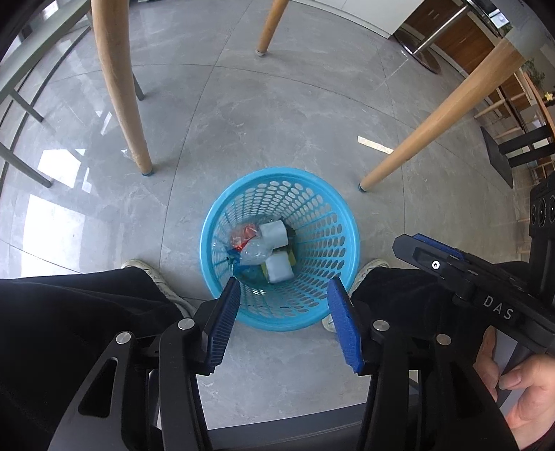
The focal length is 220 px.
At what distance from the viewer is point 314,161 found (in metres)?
0.66

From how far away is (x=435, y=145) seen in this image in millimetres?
843

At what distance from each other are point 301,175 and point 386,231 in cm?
47.0

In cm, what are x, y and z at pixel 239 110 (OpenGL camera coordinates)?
(-12.2, 36.8, -62.9)

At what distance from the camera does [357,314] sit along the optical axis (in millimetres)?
86

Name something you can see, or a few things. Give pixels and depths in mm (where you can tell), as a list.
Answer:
- red wrapper [244,232]: 500 mm
- blue perforated waste basket [327,222]: 435 mm
- crushed clear plastic bottle [254,254]

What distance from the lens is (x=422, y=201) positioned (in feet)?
2.46

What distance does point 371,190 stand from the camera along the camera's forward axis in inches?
27.26

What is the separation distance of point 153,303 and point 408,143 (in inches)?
23.18

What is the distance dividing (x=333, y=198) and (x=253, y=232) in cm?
21.4

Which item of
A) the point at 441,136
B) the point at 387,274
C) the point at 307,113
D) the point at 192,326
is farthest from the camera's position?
the point at 441,136

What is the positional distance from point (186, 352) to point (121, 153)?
2.271 feet

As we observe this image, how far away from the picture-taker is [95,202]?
0.49m

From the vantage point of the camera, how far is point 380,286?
449 millimetres

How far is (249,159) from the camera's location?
612 millimetres

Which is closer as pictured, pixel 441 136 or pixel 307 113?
pixel 307 113

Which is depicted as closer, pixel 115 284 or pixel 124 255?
pixel 115 284

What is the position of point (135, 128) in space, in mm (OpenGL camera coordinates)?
(-274, 188, -330)
